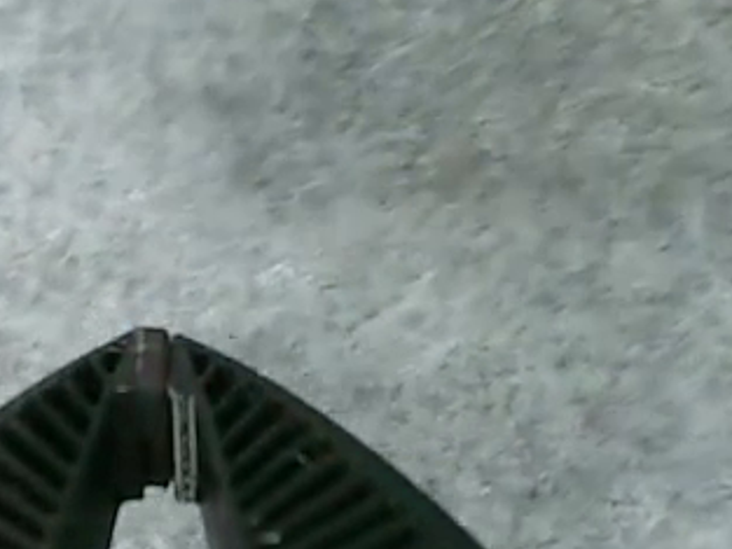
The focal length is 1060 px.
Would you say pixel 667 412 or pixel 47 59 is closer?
pixel 47 59

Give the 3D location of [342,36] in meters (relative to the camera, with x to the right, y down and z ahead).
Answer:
(-0.003, -0.029, 0.130)

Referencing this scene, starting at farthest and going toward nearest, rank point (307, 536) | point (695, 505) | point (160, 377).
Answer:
point (695, 505), point (160, 377), point (307, 536)

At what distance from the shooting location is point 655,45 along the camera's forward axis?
13.4cm

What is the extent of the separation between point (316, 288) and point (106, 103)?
0.124ft

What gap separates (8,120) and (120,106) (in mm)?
15

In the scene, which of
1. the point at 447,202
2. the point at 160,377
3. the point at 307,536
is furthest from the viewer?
the point at 447,202

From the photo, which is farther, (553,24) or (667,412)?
(667,412)

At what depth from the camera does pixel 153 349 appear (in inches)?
4.75

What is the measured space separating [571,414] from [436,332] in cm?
2.3

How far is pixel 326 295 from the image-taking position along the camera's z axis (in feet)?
0.478

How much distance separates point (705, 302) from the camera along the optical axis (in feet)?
0.496

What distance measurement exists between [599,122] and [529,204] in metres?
0.013

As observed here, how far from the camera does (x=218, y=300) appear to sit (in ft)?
0.474

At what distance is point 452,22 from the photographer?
0.130m

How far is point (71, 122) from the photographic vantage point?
131mm

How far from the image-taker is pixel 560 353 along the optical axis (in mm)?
153

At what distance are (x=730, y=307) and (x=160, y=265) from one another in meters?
0.076

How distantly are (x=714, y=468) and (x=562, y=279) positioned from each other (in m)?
0.038

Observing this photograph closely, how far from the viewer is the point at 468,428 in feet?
0.516

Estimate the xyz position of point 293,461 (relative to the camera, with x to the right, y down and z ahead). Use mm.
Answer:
(-7, 18, 104)

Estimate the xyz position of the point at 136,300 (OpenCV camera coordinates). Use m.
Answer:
(-0.031, 0.004, 0.143)

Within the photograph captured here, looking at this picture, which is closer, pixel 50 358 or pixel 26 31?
pixel 26 31
